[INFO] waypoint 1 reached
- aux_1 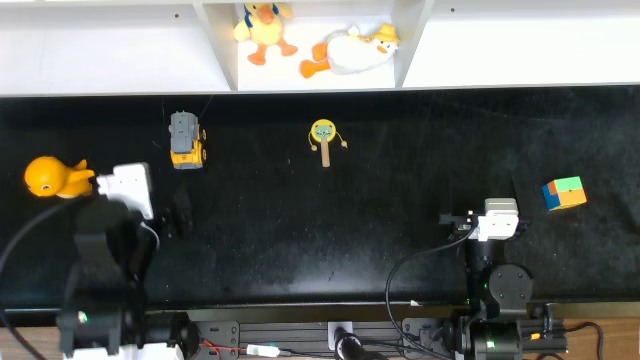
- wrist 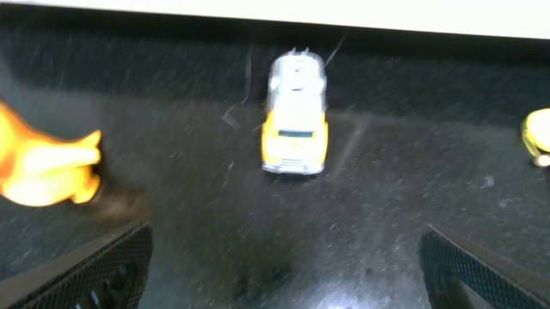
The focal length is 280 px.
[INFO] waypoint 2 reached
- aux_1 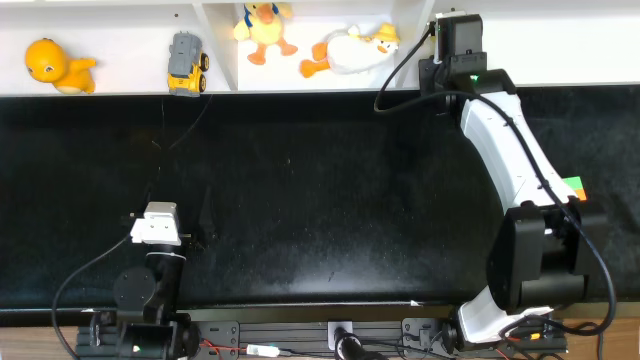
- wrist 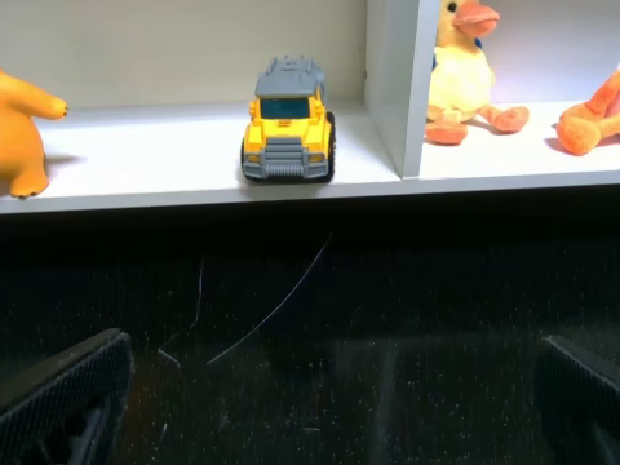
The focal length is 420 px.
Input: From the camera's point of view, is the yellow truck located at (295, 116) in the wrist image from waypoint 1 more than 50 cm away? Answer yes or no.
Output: no
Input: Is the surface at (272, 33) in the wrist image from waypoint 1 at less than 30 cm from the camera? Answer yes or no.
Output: no
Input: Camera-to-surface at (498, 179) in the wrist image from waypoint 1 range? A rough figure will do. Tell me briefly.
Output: The depth is 29 cm.
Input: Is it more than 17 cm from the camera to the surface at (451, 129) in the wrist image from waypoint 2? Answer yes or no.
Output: yes
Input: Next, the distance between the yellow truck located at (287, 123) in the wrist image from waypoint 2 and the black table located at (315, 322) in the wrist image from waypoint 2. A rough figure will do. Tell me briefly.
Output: Just about 15 cm.
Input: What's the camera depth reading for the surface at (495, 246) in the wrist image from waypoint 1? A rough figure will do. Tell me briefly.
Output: The depth is 26 cm.
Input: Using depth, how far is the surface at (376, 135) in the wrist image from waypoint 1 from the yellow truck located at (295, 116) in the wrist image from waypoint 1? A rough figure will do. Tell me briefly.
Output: About 12 cm apart.
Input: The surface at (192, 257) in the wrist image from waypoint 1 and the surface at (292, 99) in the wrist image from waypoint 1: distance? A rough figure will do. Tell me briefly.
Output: About 17 cm, straight-line.
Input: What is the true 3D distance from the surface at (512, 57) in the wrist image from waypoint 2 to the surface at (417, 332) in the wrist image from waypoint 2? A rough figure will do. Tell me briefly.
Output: Looks like 31 cm.
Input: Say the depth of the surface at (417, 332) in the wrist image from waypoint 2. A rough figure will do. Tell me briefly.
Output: Around 31 cm.
